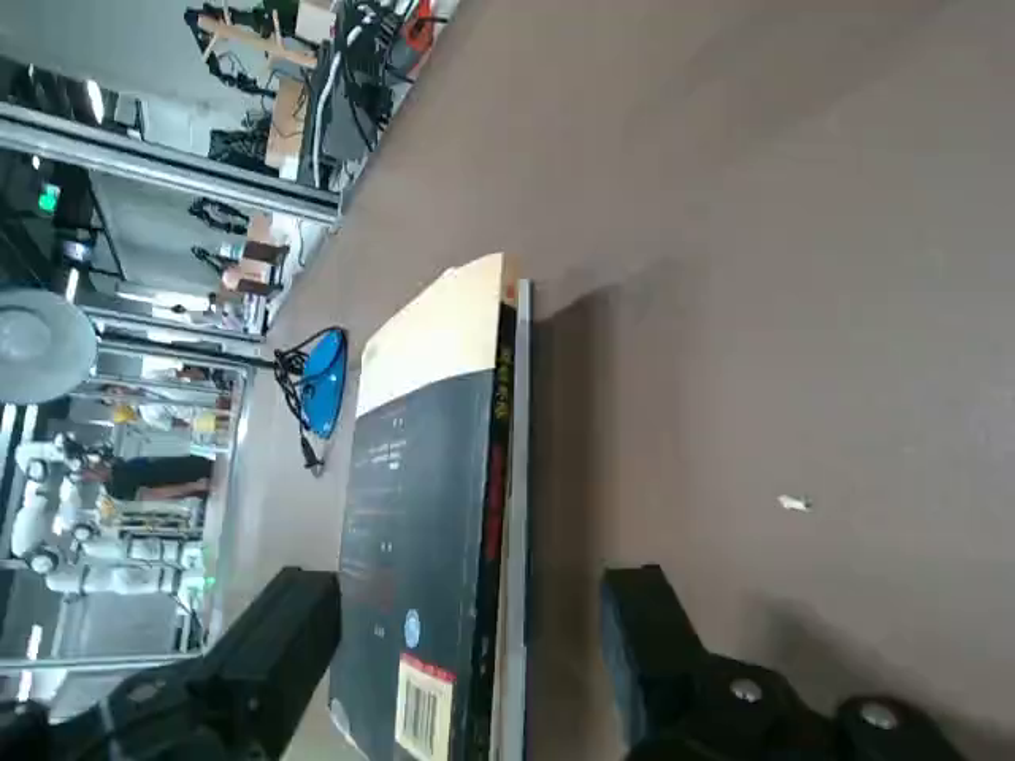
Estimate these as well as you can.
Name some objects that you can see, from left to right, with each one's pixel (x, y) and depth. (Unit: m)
- blue disc: [322, 384], 0.742 m
- black book: [413, 668], 0.238 m

